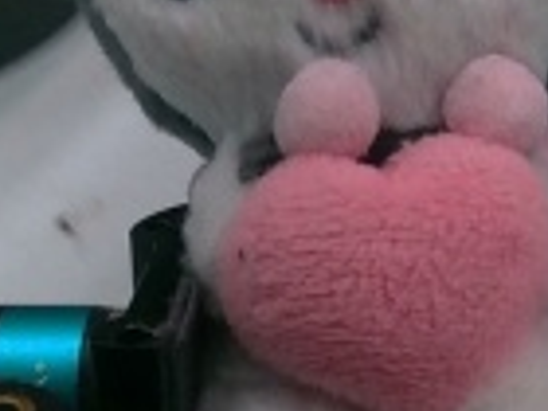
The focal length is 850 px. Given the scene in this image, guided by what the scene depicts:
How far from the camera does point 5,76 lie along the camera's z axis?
23.1cm

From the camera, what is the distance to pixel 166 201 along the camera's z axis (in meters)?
0.216

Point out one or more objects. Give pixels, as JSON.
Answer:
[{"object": "plush keychain toy", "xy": [373, 248]}]

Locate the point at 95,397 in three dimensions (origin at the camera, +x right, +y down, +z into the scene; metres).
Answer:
(-0.017, 0.018, 0.079)

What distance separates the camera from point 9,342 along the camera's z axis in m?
0.083

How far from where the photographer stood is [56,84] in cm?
22.9

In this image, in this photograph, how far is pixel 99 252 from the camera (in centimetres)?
21.1

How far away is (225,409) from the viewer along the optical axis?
0.080 meters

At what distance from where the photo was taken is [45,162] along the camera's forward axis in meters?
0.220

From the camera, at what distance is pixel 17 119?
0.226m
